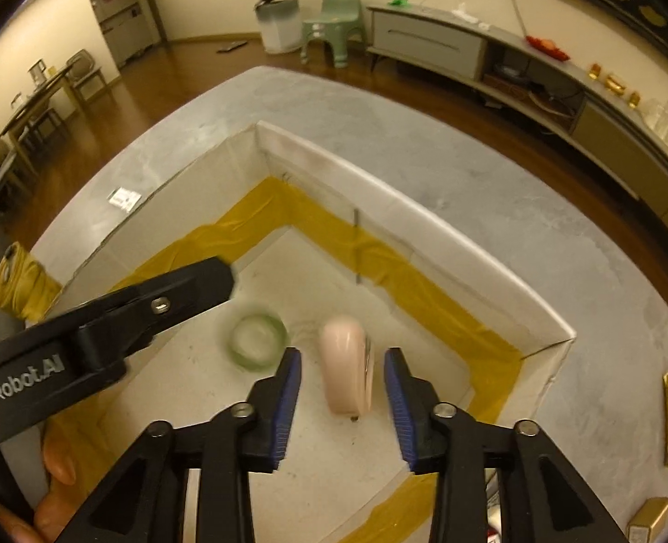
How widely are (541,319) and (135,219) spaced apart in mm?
221

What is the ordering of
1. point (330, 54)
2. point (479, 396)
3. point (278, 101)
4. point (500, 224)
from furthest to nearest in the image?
1. point (330, 54)
2. point (278, 101)
3. point (500, 224)
4. point (479, 396)

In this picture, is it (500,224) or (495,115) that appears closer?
(500,224)

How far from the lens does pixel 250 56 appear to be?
1785mm

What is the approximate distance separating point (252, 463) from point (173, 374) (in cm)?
19.5

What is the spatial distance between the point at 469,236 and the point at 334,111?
0.274 metres

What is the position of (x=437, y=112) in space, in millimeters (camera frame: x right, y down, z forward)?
(486, -762, 1148)

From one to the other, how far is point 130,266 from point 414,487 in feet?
0.739

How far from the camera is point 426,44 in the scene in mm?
1001

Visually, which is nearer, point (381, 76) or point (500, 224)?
point (500, 224)

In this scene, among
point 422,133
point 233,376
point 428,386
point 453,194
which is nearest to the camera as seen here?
point 428,386

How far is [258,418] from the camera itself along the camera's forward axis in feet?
0.246

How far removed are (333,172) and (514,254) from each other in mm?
207

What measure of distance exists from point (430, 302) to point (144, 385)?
0.253 m

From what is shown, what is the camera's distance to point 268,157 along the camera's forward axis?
0.623 feet

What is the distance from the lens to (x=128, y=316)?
0.218 feet

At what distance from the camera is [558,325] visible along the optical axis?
3.62 inches

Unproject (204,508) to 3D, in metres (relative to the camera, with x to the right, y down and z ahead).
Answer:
(-0.028, 0.050, 0.040)

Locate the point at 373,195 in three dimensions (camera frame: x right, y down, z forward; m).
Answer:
(0.019, -0.037, 0.136)

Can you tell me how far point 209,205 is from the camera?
0.184 metres

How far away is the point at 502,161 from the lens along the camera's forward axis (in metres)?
0.310

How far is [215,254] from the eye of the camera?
21.8 centimetres

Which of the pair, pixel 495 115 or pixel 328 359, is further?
pixel 495 115
